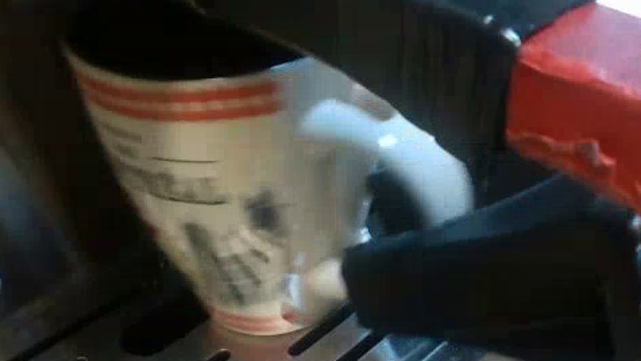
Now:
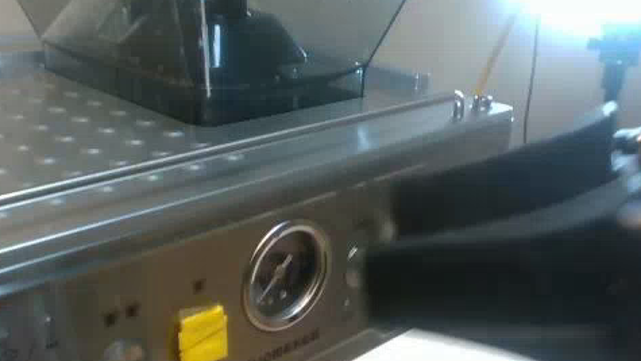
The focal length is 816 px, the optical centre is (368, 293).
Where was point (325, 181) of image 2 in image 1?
out of view
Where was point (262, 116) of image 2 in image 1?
out of view
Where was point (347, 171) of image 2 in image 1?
out of view
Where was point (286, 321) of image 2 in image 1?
out of view
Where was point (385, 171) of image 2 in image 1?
out of view
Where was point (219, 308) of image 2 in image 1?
out of view
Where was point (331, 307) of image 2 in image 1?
out of view
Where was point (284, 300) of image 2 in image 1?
out of view
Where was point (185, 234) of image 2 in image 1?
out of view
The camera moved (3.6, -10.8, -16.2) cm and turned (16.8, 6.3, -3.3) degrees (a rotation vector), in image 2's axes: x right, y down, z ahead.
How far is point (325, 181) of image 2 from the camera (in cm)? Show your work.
In image 1: out of view, so can't triangulate
Estimated depth ≈ 30.5 cm
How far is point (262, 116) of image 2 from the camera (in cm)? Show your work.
In image 1: out of view, so can't triangulate
Estimated depth ≈ 33.9 cm
